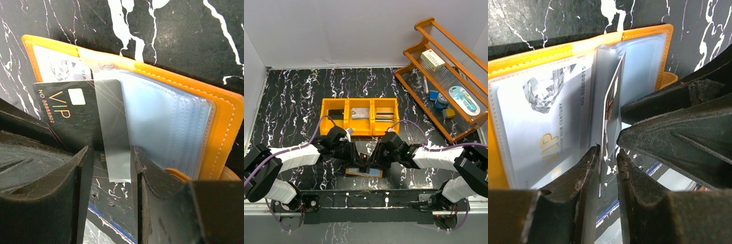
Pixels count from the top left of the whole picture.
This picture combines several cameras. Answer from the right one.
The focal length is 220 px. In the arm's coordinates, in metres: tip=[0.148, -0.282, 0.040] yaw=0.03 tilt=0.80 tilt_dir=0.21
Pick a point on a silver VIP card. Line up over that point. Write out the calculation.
Silver VIP card: at (541, 122)
Going straight down, the gripper lands at: (592, 139)
Offset right in the image ≈ -0.033 m
Offset up in the image ≈ 0.038 m
Image right, in the arm's axes = (cos(yaw), sin(yaw)) = (cos(0.03), sin(0.03)) = (1.000, 0.030)
Image up, in the arm's axes = (-sin(yaw), cos(yaw)) = (-0.030, 1.000)
Move = offset right × image right + offset up × image up = -0.033 × (1.000, 0.030) + 0.038 × (-0.030, 1.000) = (-0.034, 0.037) m
New position = tip + move = (0.148, -0.282) + (-0.034, 0.037) = (0.114, -0.245) m
Distance to move = √((-0.034)² + 0.037²) = 0.050 m
Lined up before moving (within 0.02 m)? 0.050 ≥ 0.02, so no
